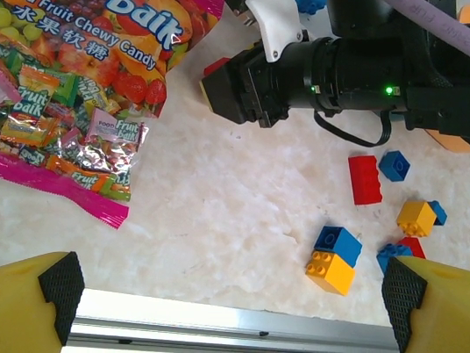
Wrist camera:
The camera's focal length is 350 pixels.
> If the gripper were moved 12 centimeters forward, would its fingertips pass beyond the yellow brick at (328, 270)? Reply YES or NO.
NO
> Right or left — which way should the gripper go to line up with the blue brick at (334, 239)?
Right
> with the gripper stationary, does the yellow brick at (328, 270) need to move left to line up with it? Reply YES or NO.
YES
